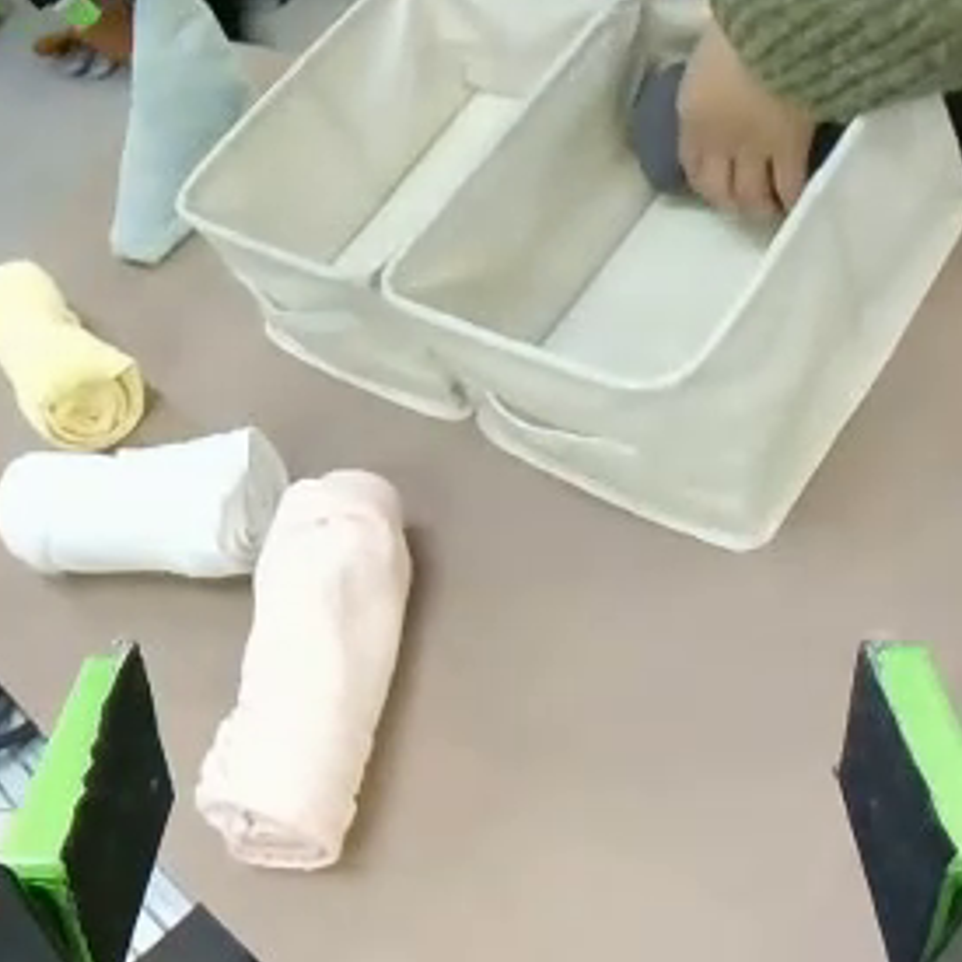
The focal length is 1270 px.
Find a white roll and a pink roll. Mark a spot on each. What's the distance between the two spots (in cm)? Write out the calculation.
White roll: pixel (187, 512), depth ≈ 76.1 cm
Pink roll: pixel (281, 778), depth ≈ 60.2 cm
Difference across the image ≈ 13.8 cm
Depth difference = 76.1 - 60.2 = 15.9 cm
Total distance = sqrt(difference across the image^2 + depth difference^2) = sqrt(13.8^2 + 15.9^2) = 21.1 cm
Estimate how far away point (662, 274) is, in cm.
80.9
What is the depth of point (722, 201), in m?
0.717
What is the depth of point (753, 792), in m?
0.574
